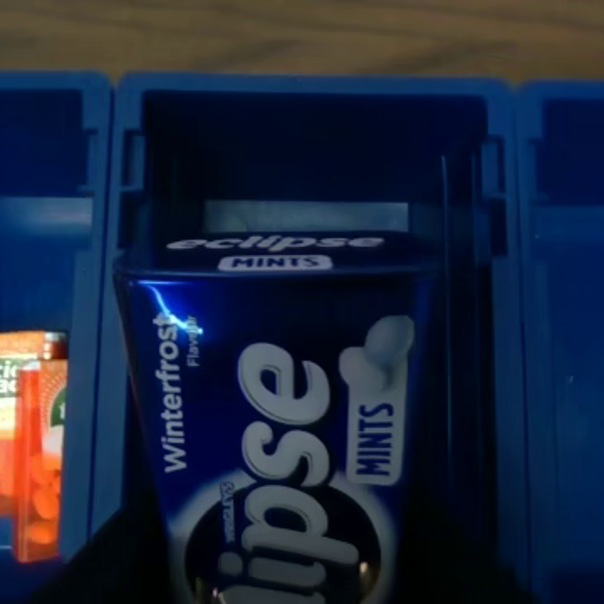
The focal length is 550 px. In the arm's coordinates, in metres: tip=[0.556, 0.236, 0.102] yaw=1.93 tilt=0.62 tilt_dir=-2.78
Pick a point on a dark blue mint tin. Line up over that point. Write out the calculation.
Dark blue mint tin: pixel (275, 319)
Going straight down, the gripper lands at: (299, 475)
Offset right in the image ≈ -0.003 m
Offset up in the image ≈ 0.024 m
Image right, in the arm's axes = (cos(yaw), sin(yaw)) = (cos(1.93), sin(1.93)) = (-0.352, 0.936)
Image up, in the arm's axes = (-sin(yaw), cos(yaw)) = (-0.936, -0.352)
Move = offset right · image right + offset up · image up = -0.003 · (-0.352, 0.936) + 0.024 · (-0.936, -0.352) = (-0.021, -0.011) m
Target = tip + move = (0.556, 0.236) + (-0.021, -0.011) = (0.535, 0.225) m
Length of the move = √((-0.021)² + (-0.011)²) = 0.024 m
Lined up before the move (within 0.02 m)? 0.024 ≥ 0.02, so no
